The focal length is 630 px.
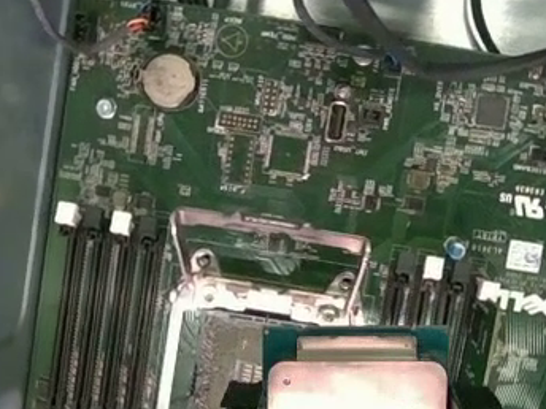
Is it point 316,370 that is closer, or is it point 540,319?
point 316,370

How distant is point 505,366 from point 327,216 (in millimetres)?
93

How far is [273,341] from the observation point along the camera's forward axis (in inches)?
5.88

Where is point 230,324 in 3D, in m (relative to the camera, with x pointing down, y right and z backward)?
(0.046, -0.016, -0.250)

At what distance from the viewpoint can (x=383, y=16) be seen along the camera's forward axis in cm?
24.7

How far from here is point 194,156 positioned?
248 mm

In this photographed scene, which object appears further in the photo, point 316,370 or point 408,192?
point 408,192

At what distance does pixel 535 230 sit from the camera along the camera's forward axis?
9.39 inches

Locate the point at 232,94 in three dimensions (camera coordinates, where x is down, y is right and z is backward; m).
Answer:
(-0.043, -0.015, -0.244)

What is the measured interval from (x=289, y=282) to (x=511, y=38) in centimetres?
13.3

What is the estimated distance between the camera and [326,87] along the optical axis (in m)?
0.24

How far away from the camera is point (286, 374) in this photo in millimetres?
145

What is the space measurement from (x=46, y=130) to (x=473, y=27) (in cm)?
17.2

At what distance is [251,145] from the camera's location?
0.24m

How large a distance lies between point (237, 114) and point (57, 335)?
0.11 metres

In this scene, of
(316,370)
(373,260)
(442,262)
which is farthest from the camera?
(373,260)

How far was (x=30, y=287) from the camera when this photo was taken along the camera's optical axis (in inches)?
10.02

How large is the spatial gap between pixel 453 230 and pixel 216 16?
0.12 m

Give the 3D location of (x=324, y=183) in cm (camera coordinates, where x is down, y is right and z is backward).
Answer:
(-0.9, 2.0, -24.4)

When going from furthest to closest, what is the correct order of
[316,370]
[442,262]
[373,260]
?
1. [373,260]
2. [442,262]
3. [316,370]

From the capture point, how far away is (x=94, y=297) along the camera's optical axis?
25.6 cm

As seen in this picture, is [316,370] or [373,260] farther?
[373,260]
